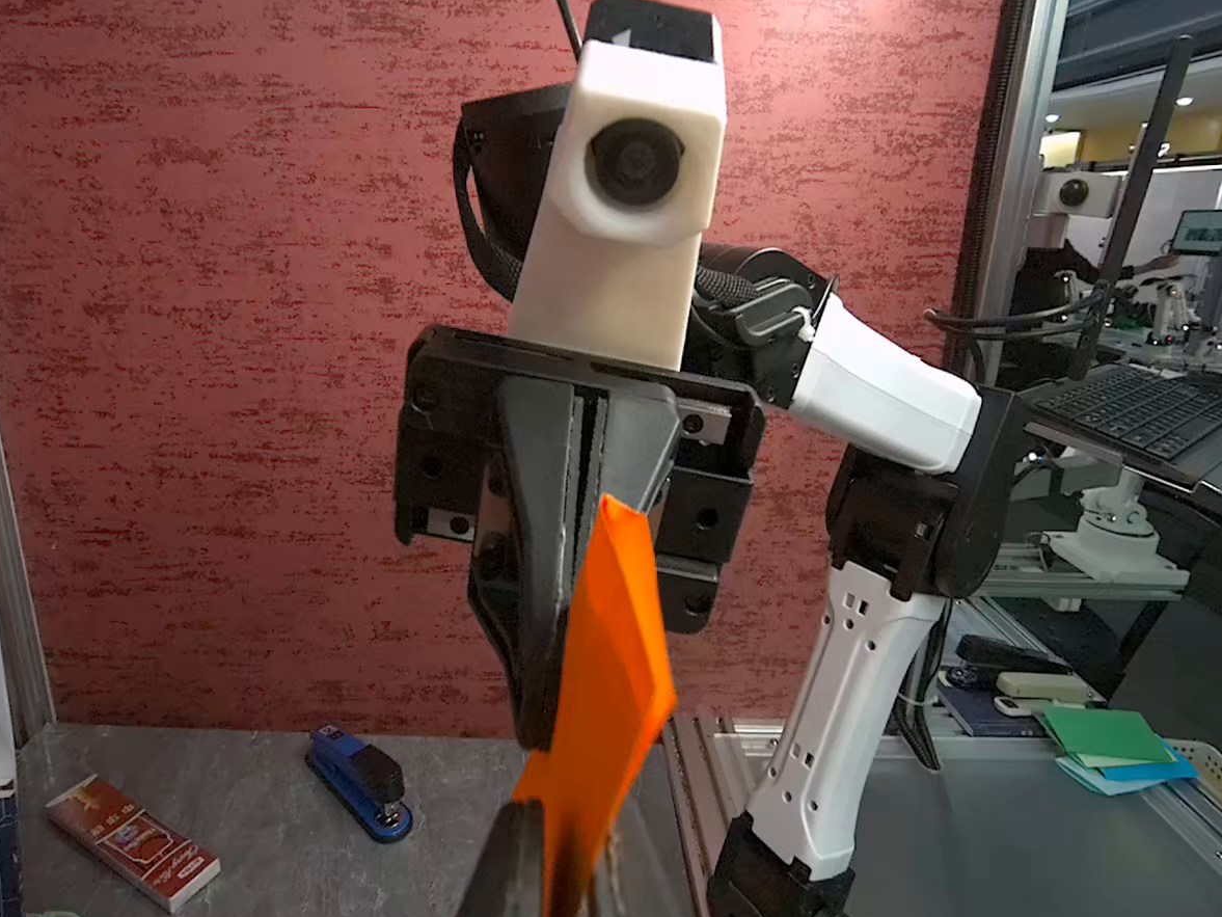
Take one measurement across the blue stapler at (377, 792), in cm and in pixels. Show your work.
Actual span ≈ 14.2 cm
Edge pixels: (322, 728), (410, 830)
Span in pixels = √((410 − 322)² + (830 − 728)²) = 135 px
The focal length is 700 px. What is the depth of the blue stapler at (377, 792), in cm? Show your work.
Distance = focal length × actual span / span in pixels = 700 × 14.2 / 135 = 73.6 cm
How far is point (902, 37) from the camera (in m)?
0.657
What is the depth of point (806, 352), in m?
0.299
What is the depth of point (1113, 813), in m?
0.731
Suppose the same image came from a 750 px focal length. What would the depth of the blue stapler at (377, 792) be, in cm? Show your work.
Distance = focal length × actual span / span in pixels = 750 × 14.2 / 135 = 78.9 cm
